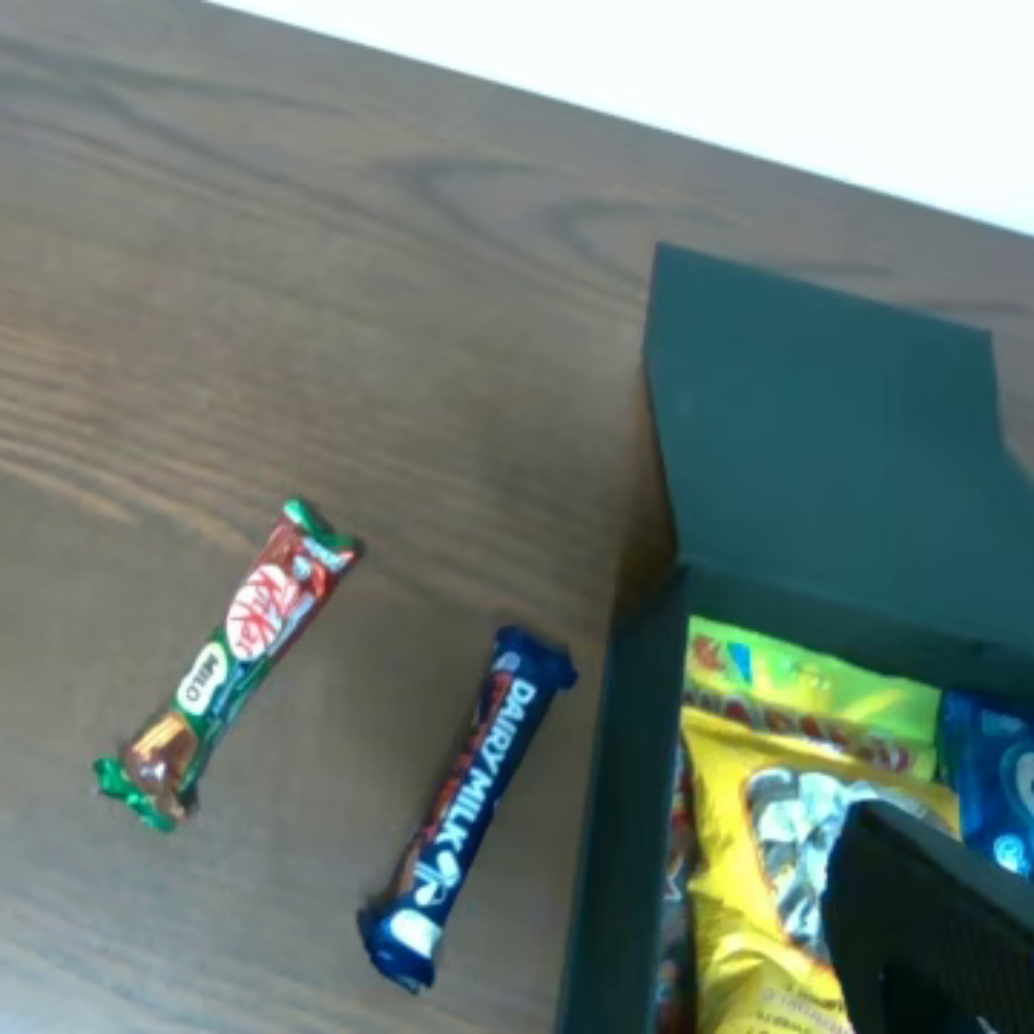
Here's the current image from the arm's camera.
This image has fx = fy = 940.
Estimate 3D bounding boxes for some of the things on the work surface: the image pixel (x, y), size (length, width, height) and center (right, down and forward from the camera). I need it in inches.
1. red green chocolate bar: [156, 771]; [5.3, 1.4, 1.2]; [-4.4, 2.3, 14.4] in

